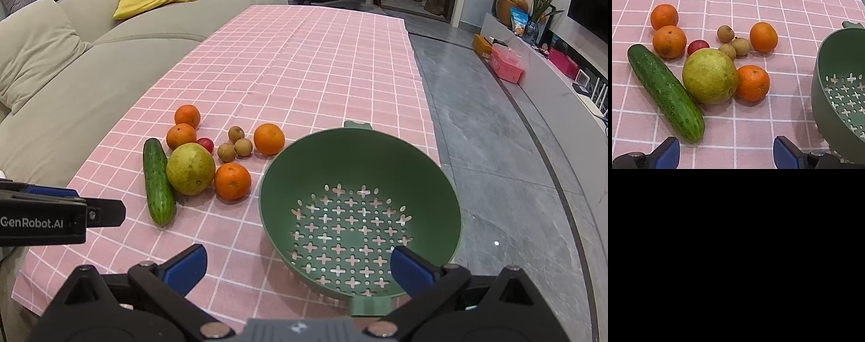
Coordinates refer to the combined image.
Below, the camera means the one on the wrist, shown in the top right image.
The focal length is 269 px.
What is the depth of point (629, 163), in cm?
9.1
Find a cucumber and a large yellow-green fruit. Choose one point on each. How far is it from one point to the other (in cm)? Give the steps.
Cucumber: pixel (665, 93), depth ≈ 29.9 cm
Large yellow-green fruit: pixel (709, 75), depth ≈ 29.3 cm
Difference across the image ≈ 5.4 cm
Depth difference = 29.9 - 29.3 = 0.6 cm
Straight-line distance = sqrt(difference across the image^2 + depth difference^2) = sqrt(5.4^2 + 0.6^2) = 5.4 cm
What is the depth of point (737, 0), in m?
0.48
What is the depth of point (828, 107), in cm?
25.4
